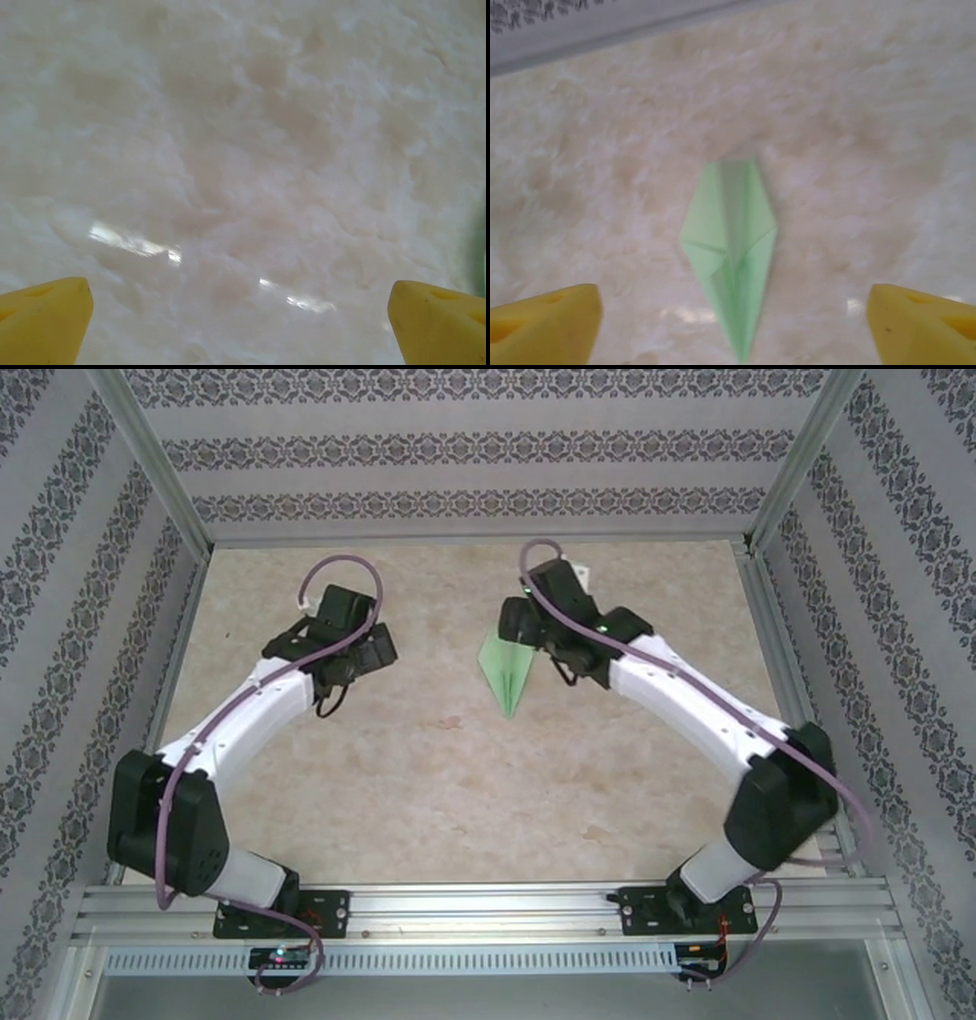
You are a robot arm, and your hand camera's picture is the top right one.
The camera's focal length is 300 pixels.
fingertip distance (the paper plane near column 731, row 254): 8.4 in
